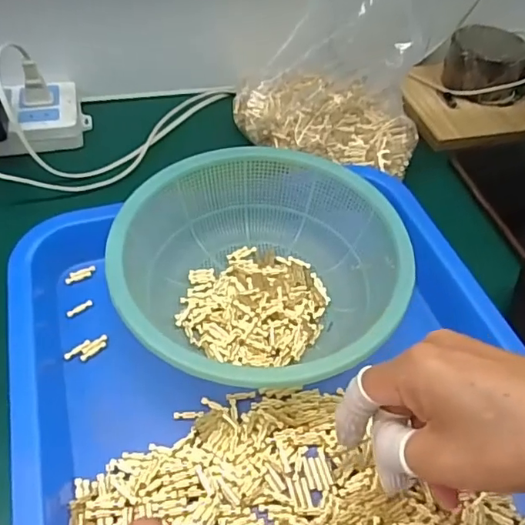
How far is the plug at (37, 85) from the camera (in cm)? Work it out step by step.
Edges: (29, 58), (31, 106)
Real span ≈ 4.2 cm
Span in the image = sqrt((31 - 29)^2 + (106 - 58)^2) = 48 px
Focal length ≈ 520 px
Distance from the camera = focal length * real span / span in the image = 520 * 4.2 / 48 = 45.5 cm
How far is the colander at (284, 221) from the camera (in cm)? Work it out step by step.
Edges: (106, 265), (416, 265)
Real span ≈ 21.1 cm
Span in the image = 416 - 106 = 310 px
Distance from the camera = focal length * real span / span in the image = 520 * 21.1 / 310 = 35.4 cm
